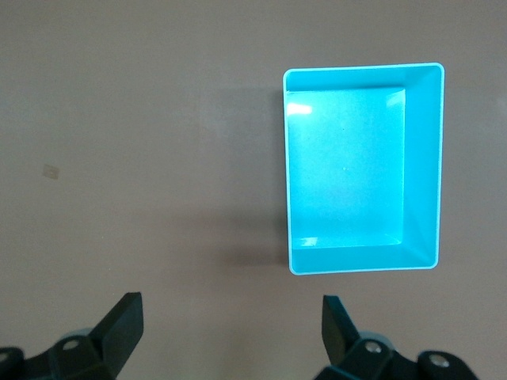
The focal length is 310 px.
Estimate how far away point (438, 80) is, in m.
0.465
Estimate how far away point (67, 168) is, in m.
0.573
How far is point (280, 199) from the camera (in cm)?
57.9
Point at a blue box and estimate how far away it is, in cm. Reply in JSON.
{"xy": [363, 126], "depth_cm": 56.2}
